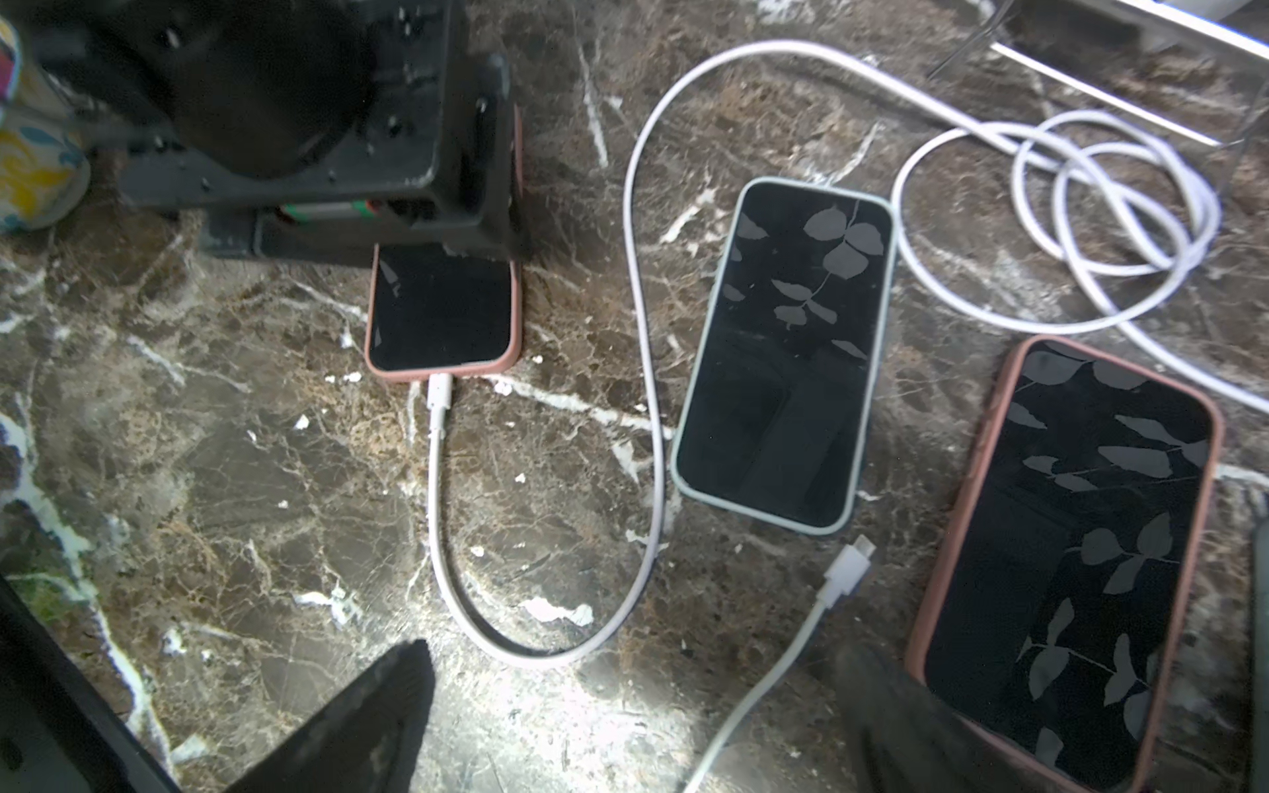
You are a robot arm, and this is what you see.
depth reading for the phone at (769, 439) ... 18.4 cm
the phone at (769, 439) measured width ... 7.3 cm
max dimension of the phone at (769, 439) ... 14.6 cm
